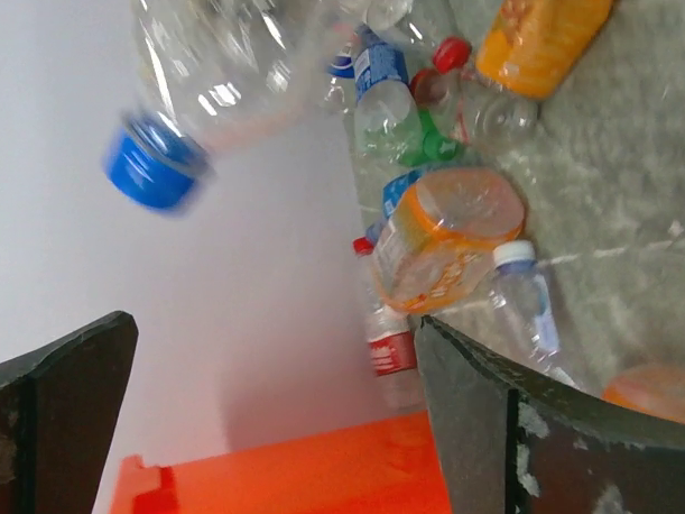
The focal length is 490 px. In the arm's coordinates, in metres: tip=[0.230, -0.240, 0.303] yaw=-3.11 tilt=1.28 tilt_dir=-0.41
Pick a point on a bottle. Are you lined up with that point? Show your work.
Bottle: pixel (457, 216)
Going straight down, the gripper lands: right of the picture
Offset right in the picture ≈ -0.189 m
Offset up in the picture ≈ -0.056 m
Picture right, in the arm's axes = (cos(yaw), sin(yaw)) = (cos(-3.11), sin(-3.11)) = (-1.000, -0.032)
Picture up, in the arm's axes = (-sin(yaw), cos(yaw)) = (0.032, -1.000)
Move = offset right × picture right + offset up × picture up = -0.189 × (-1.000, -0.032) + (-0.056) × (0.032, -1.000) = (0.187, 0.062) m
Target = tip + move = (0.230, -0.240) + (0.187, 0.062) = (0.417, -0.178) m
Length of the move = √(0.187² + 0.062²) = 0.197 m
Lined up (within 0.02 m)? 0.197 ≥ 0.02, so no
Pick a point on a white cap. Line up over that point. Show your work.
White cap: pixel (517, 251)
Going straight down, the gripper lands: right of the picture
Offset right in the picture ≈ -0.169 m
Offset up in the picture ≈ -0.087 m
Picture right, in the arm's axes = (cos(yaw), sin(yaw)) = (cos(-3.11), sin(-3.11)) = (-1.000, -0.032)
Picture up, in the arm's axes = (-sin(yaw), cos(yaw)) = (0.032, -1.000)
Move = offset right × picture right + offset up × picture up = -0.169 × (-1.000, -0.032) + (-0.087) × (0.032, -1.000) = (0.166, 0.092) m
Target = tip + move = (0.230, -0.240) + (0.166, 0.092) = (0.396, -0.148) m
Length of the move = √(0.166² + 0.092²) = 0.190 m
Already lined up (within 0.02 m)? 0.190 ≥ 0.02, so no
